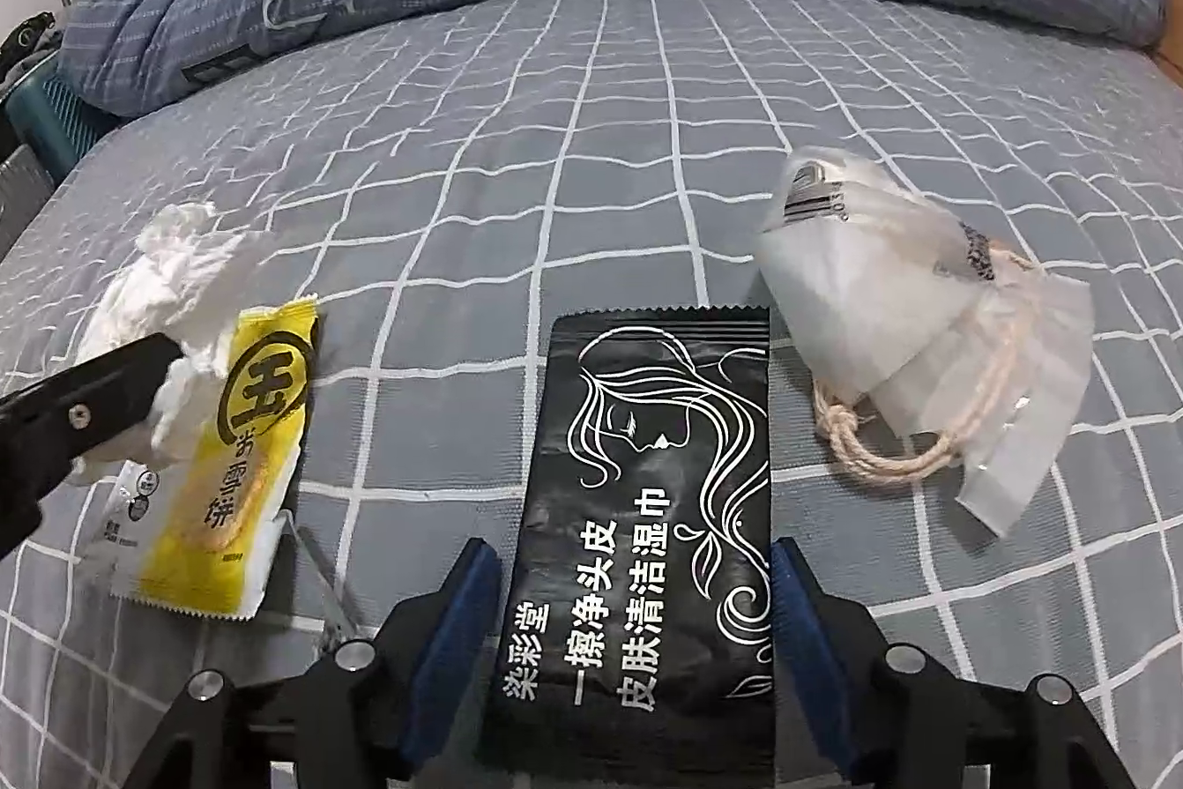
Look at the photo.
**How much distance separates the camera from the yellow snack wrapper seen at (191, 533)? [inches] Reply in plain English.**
The yellow snack wrapper seen at (191, 533) appears at a camera distance of 4.5 inches.

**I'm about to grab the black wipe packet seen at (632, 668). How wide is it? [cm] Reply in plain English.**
Side to side, the width of the black wipe packet seen at (632, 668) is about 5.6 centimetres.

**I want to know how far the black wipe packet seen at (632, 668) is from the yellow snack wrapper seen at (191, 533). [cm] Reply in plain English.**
The black wipe packet seen at (632, 668) and the yellow snack wrapper seen at (191, 533) are 12.7 centimetres apart.

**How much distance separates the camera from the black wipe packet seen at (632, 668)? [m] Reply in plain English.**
The camera sees the black wipe packet seen at (632, 668) at a depth of 0.101 metres.

